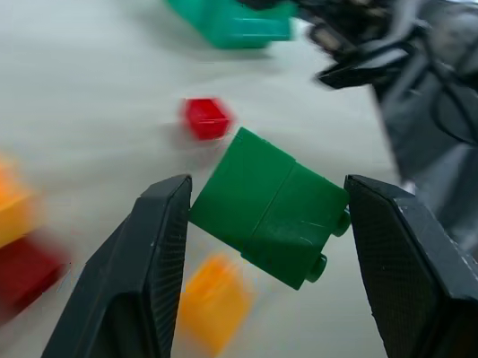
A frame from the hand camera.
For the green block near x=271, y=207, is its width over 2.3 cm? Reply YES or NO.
YES
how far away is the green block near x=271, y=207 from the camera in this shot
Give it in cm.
The camera sees the green block near x=271, y=207 at a depth of 10.0 cm.
